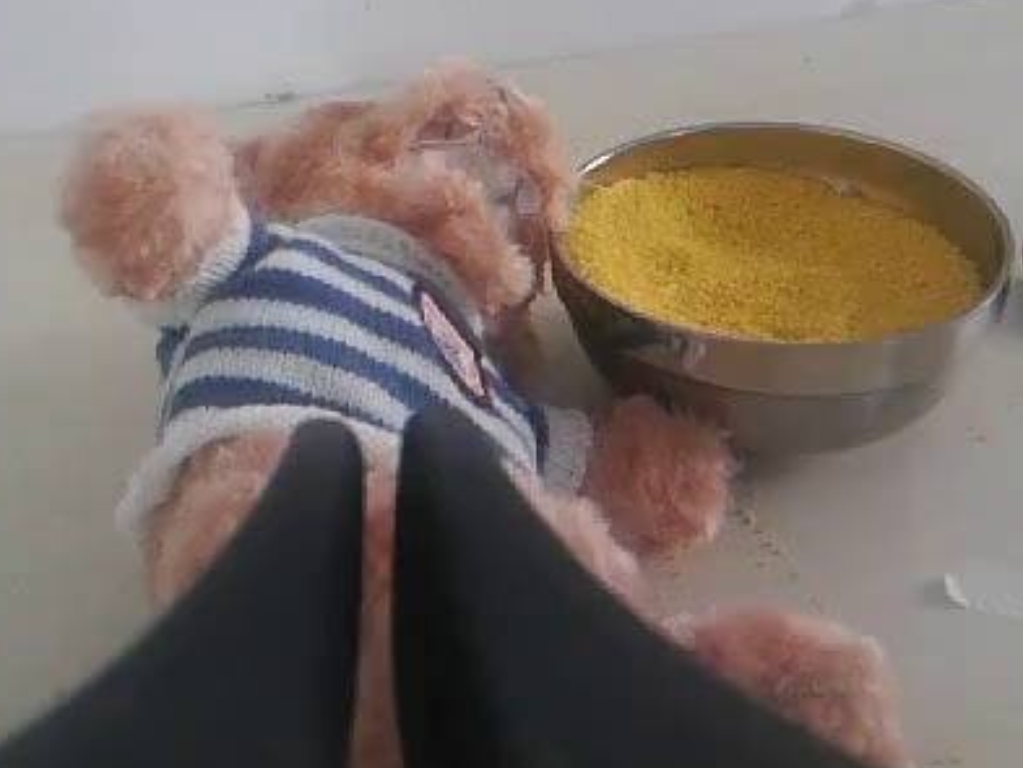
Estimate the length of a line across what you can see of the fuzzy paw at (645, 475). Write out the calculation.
True span ≈ 4.1 cm
Edge pixels: (592, 449), (723, 514)
Span in the image = sqrt((723 - 592)^2 + (514 - 449)^2) = 146 px
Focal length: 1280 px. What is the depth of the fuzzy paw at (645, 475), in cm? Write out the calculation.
Distance = focal length * true span / span in the image = 1280 * 4.1 / 146 = 35.9 cm
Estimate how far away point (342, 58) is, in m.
0.70
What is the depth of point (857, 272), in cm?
42.5
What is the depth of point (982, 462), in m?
0.41
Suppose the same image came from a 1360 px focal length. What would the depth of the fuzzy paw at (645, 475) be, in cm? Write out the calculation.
Distance = focal length * true span / span in the image = 1360 * 4.1 / 146 = 38.2 cm
